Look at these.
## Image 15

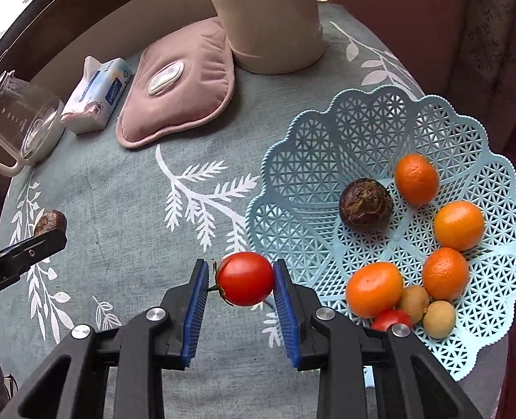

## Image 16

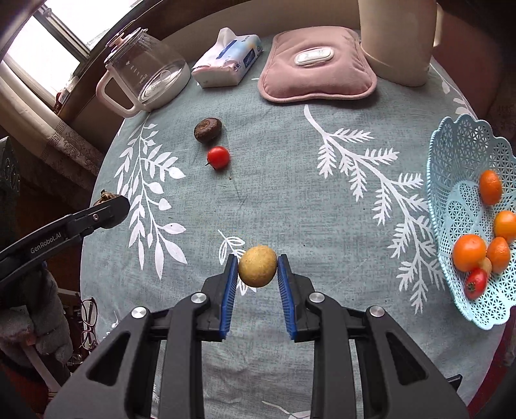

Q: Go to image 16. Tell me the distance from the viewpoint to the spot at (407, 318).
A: Estimated at 5.0 inches.
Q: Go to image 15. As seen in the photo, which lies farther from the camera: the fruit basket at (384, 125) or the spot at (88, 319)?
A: The spot at (88, 319).
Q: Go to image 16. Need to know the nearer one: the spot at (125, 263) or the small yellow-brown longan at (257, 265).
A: The small yellow-brown longan at (257, 265), by the look of it.
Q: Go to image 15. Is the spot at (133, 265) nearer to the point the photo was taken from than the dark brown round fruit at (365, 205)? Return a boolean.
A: false
